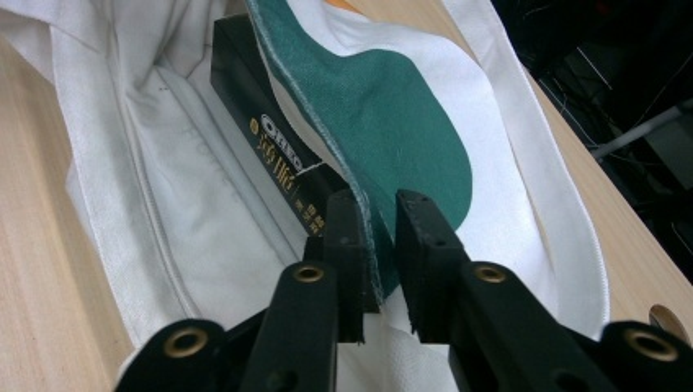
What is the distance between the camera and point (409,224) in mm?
The distance between the camera and point (409,224) comes out to 88 millimeters.
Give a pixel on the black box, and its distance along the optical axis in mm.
(270,154), 215 millimeters
